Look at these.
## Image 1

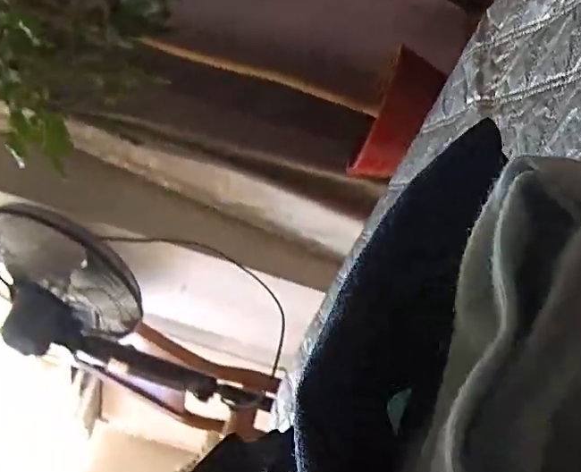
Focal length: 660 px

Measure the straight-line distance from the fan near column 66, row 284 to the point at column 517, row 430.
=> That's roughly 1.35 m.
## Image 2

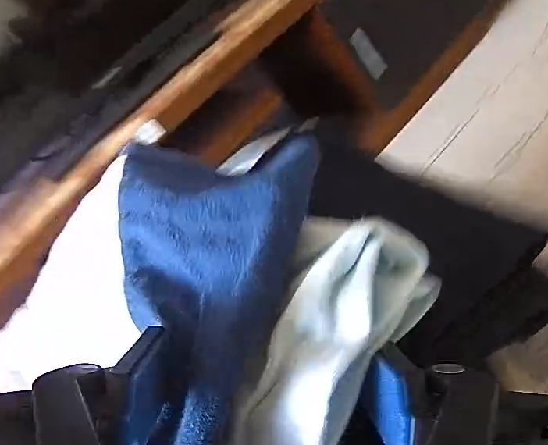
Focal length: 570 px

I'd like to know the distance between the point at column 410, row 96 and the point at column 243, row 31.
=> Roughly 0.46 m.
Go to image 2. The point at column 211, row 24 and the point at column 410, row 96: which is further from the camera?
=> The farther one is the point at column 410, row 96.
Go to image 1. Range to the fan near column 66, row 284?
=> I'd estimate 1.33 m.
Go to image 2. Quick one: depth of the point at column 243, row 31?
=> 1.03 m, roughly.
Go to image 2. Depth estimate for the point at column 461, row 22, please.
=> It's about 1.37 m away.
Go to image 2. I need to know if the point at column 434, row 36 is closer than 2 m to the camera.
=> Yes
